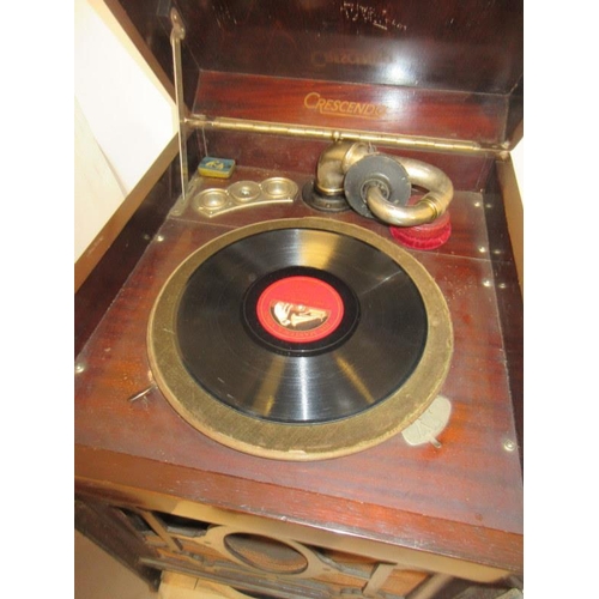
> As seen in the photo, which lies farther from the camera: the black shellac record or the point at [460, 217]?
the point at [460, 217]
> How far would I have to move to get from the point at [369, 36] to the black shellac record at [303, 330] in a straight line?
35.8 cm
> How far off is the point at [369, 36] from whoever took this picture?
74.6 cm
